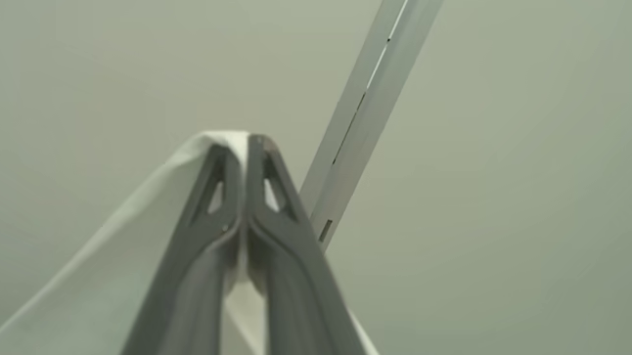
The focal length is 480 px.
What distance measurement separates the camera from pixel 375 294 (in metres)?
0.743

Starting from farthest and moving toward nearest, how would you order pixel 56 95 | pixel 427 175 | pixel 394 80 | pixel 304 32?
pixel 427 175 > pixel 394 80 > pixel 304 32 > pixel 56 95

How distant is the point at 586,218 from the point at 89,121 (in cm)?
75.8

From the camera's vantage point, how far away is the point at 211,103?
54.1 cm

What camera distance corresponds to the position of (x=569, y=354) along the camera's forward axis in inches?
34.25

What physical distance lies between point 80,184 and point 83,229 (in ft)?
0.186

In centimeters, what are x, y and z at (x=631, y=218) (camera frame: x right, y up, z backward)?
(48.8, -6.1, -84.3)

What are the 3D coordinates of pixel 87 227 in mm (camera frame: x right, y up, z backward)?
(-267, -61, -534)

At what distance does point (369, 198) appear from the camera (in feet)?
2.212

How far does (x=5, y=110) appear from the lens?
453 millimetres

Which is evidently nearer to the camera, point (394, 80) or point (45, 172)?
point (45, 172)

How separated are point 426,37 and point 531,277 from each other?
449mm

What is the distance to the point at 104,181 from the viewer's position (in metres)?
0.525

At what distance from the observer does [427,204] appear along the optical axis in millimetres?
712

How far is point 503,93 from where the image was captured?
2.243ft

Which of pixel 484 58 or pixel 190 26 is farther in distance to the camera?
pixel 484 58

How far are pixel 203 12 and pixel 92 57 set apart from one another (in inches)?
5.12

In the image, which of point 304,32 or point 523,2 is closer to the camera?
point 304,32

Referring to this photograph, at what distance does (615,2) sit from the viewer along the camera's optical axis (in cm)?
69.5

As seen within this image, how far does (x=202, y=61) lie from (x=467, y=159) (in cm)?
39.5

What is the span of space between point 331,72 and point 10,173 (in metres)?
0.390

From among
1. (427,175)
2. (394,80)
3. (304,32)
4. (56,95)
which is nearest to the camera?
(56,95)

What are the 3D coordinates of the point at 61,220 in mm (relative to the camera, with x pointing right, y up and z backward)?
(-293, -53, -521)
